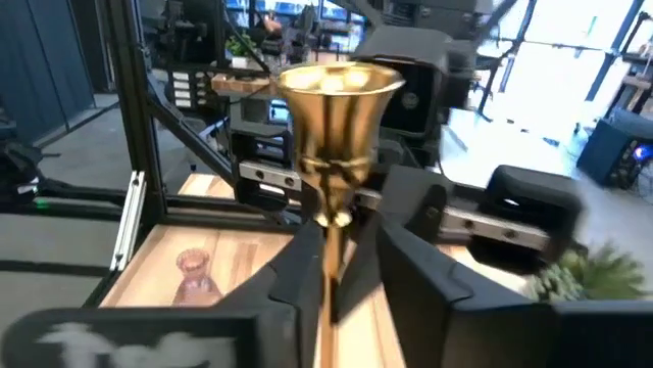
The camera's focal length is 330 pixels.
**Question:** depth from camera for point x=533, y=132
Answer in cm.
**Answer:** 390.0

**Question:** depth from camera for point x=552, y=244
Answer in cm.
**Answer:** 16.1

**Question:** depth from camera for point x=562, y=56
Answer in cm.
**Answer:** 414.1

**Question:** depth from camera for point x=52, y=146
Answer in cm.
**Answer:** 251.8

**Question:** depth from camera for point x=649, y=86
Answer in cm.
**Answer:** 305.9

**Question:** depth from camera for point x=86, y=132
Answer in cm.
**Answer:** 278.5

